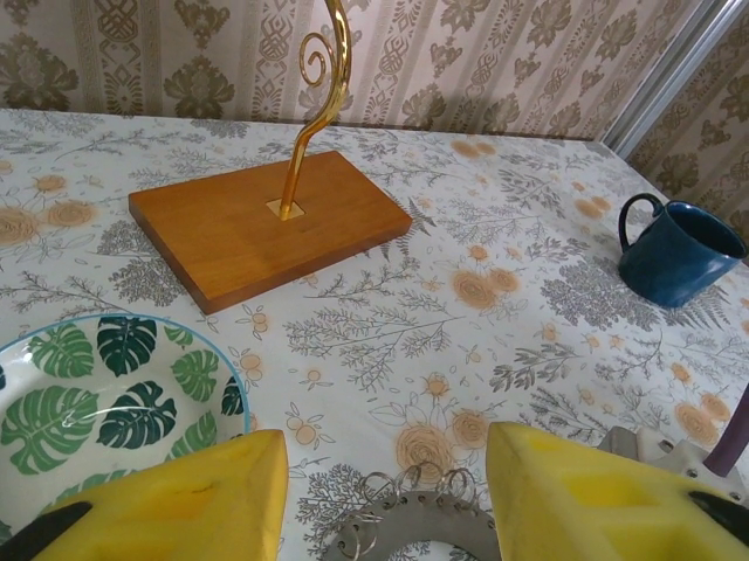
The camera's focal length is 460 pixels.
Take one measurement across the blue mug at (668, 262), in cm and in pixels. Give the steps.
True size ≈ 11.6 cm
Edges: (650, 300), (697, 206)
Size in the image = √((697 - 650)² + (300 - 206)²) = 105 px
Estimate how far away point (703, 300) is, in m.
0.531
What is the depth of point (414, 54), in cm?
53.9
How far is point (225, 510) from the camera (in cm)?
6.2
